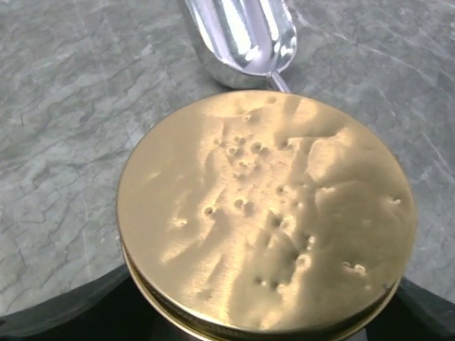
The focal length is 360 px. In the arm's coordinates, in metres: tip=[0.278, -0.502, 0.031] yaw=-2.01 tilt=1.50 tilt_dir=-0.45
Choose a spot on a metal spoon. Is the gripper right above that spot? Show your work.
Metal spoon: at (244, 34)
Where the gripper would land: (262, 263)
Error right in the picture ≈ -0.018 m
Error up in the picture ≈ 0.144 m
Picture right, in the arm's axes = (cos(yaw), sin(yaw)) = (cos(-2.01), sin(-2.01)) = (-0.425, -0.905)
Picture up, in the arm's axes = (-sin(yaw), cos(yaw)) = (0.905, -0.425)
Move = error right · picture right + error up · picture up = -0.018 · (-0.425, -0.905) + 0.144 · (0.905, -0.425) = (0.138, -0.045) m
New position = tip + move = (0.278, -0.502) + (0.138, -0.045) = (0.416, -0.547) m
Length of the move = √(0.138² + (-0.045)²) = 0.145 m
Lined up (within 0.02 m)? 0.145 ≥ 0.02, so no
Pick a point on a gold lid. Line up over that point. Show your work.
Gold lid: at (266, 210)
Where the gripper would land: (262, 263)
Error right in the picture ≈ -0.005 m
Error up in the picture ≈ -0.017 m, after correcting for the viewing angle (in raw pixels, the point is above the landing spot)
Picture right, in the arm's axes = (cos(yaw), sin(yaw)) = (cos(-2.01), sin(-2.01)) = (-0.425, -0.905)
Picture up, in the arm's axes = (-sin(yaw), cos(yaw)) = (0.905, -0.425)
Move = error right · picture right + error up · picture up = -0.005 · (-0.425, -0.905) + (-0.017) · (0.905, -0.425) = (-0.013, 0.012) m
New position = tip + move = (0.278, -0.502) + (-0.013, 0.012) = (0.265, -0.490) m
Length of the move = √((-0.013)² + 0.012²) = 0.018 m
Lined up to begin with (within 0.02 m)? 0.018 < 0.02, so yes
